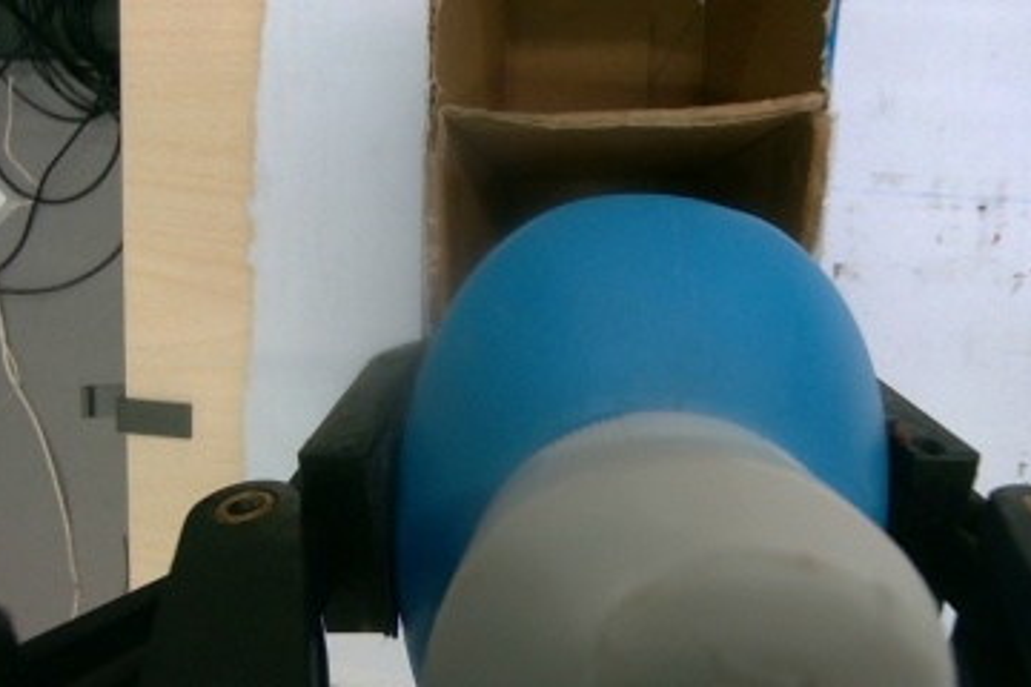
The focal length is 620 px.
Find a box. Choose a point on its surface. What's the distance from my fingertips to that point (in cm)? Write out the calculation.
Where the fingertips would meet: at (601, 380), depth ≈ 11.2 cm
Box: at (599, 95), depth ≈ 30.1 cm
Ahead = object depth − fingertip depth = 30.1 − 11.2 = 18.9 cm
Right of the fingertips ≈ 1.8 cm
Down from the fingertips ≈ -12.7 cm
Total distance = √(ahead² + right² + down²) = √(18.9² + 1.8² + (-12.7)²) = 22.8 cm
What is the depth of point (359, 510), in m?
0.076
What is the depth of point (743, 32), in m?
0.233
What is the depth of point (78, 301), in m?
0.918
